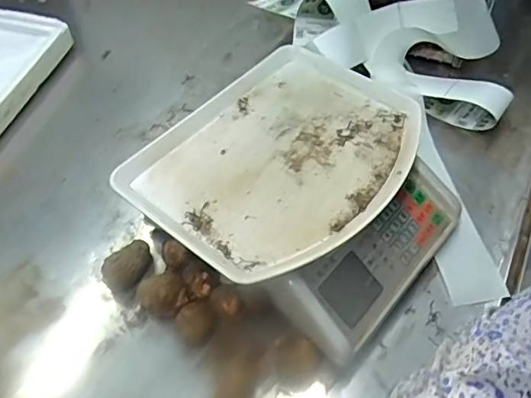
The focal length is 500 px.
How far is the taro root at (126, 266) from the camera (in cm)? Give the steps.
Edge pixels: (102, 280), (150, 251)
Real span ≈ 6.3 cm
Span in the image = sqrt((150 - 102)^2 + (280 - 251)^2) = 56 px
Depth = focal length * real span / span in the image = 500 * 6.3 / 56 = 56.2 cm
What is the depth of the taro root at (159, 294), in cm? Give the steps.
Edge pixels: (140, 305), (184, 282)
Real span ≈ 5.2 cm
Span in the image = sqrt((184 - 140)^2 + (305 - 282)^2) = 50 px
Depth = focal length * real span / span in the image = 500 * 5.2 / 50 = 52.0 cm
